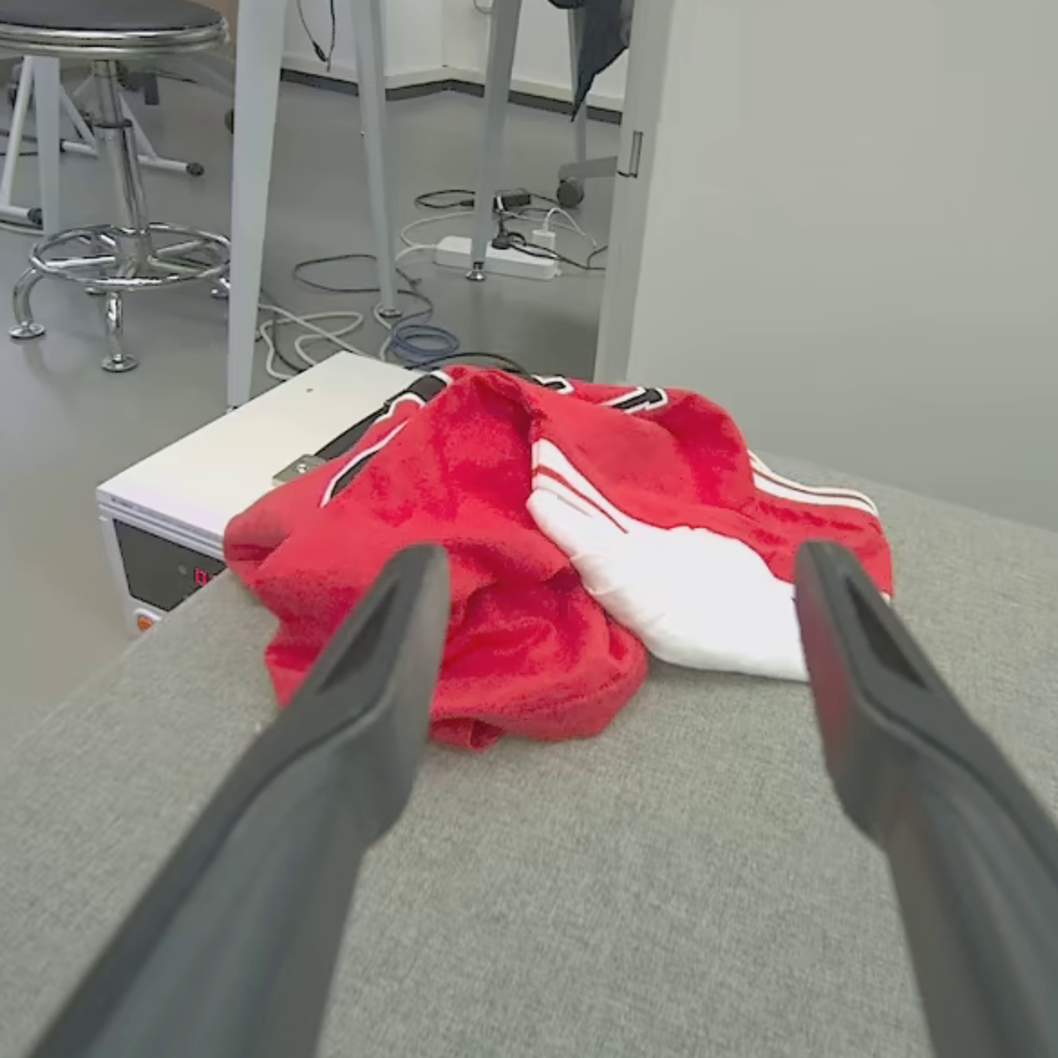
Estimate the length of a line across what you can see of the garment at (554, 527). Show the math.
True size ≈ 12.8 cm
Endpoints: (539, 380), (577, 734)
Size in the image = sqrt((577 - 539)^2 + (734 - 380)^2) = 356 px
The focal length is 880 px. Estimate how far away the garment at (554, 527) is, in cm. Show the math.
Depth = focal length * true size / size in the image = 880 * 12.8 / 356 = 31.6 cm
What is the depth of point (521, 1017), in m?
0.22
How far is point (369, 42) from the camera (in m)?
1.29
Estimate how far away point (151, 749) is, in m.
0.29
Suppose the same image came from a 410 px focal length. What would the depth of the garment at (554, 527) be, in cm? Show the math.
Depth = focal length * true size / size in the image = 410 * 12.8 / 356 = 14.7 cm
